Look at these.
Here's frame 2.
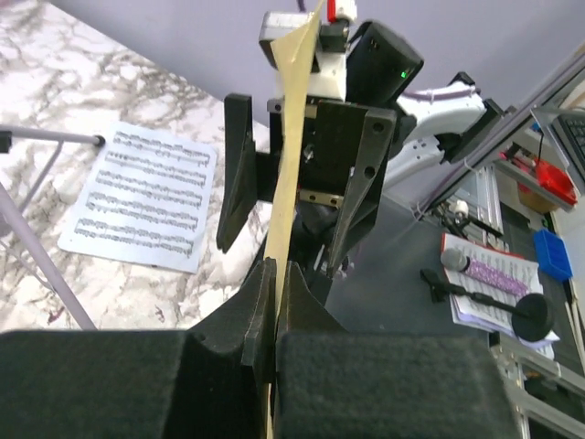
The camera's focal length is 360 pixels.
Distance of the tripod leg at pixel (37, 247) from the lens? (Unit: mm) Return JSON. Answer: {"estimate_mm": 373}
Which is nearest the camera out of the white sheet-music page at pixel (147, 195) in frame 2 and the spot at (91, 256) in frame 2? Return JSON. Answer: {"estimate": "spot at (91, 256) in frame 2"}
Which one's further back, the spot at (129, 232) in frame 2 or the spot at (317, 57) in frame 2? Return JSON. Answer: {"estimate": "spot at (129, 232) in frame 2"}
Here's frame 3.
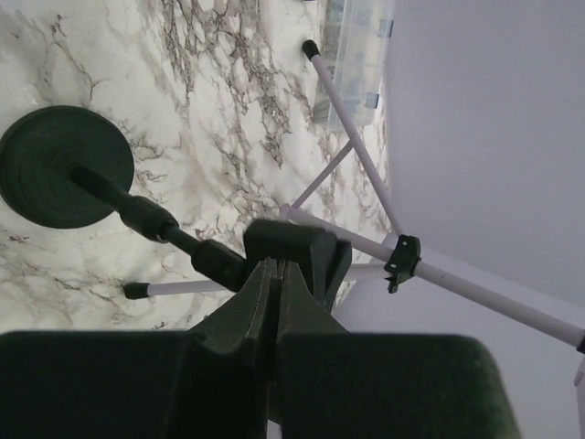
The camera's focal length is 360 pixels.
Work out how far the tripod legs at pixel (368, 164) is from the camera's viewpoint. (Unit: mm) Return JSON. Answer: {"estimate_mm": 455}
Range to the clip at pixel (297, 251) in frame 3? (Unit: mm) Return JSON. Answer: {"estimate_mm": 167}
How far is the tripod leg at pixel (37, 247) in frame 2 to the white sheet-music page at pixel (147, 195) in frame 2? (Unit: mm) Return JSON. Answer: {"estimate_mm": 275}
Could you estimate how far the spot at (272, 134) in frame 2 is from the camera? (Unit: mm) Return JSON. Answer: {"estimate_mm": 315}
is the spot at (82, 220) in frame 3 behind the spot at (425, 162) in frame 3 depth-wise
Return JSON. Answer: {"estimate": false}
